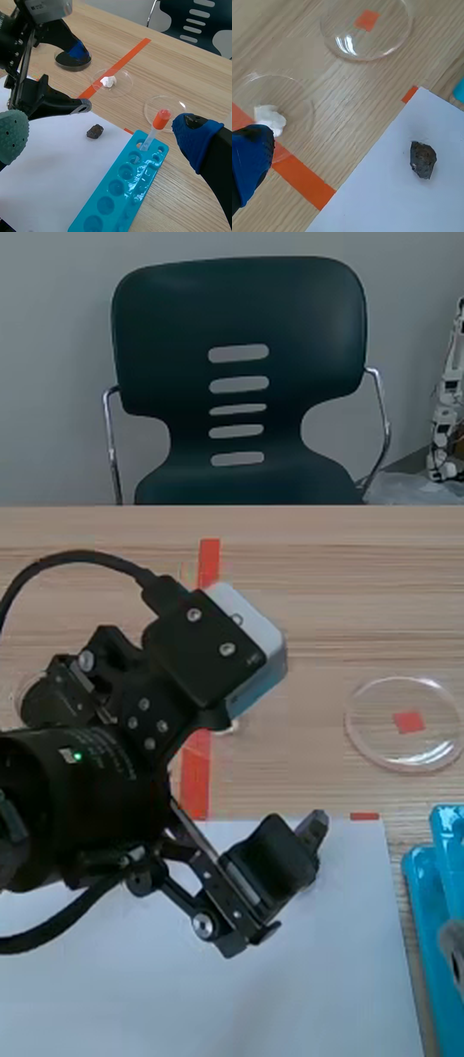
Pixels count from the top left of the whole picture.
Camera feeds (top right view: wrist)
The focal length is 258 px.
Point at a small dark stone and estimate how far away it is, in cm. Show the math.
Location: (421, 159)
Edges: (416, 174), (426, 145)
Apparent size = √((426 - 416)² + (174 - 145)²) = 31 px
Actual size ≈ 2.4 cm
Distance from the camera = focal length · actual size / apparent size = 258 · 2.4 / 31 = 20.0 cm
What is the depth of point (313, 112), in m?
0.236
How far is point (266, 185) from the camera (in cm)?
22.1
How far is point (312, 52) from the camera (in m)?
0.258
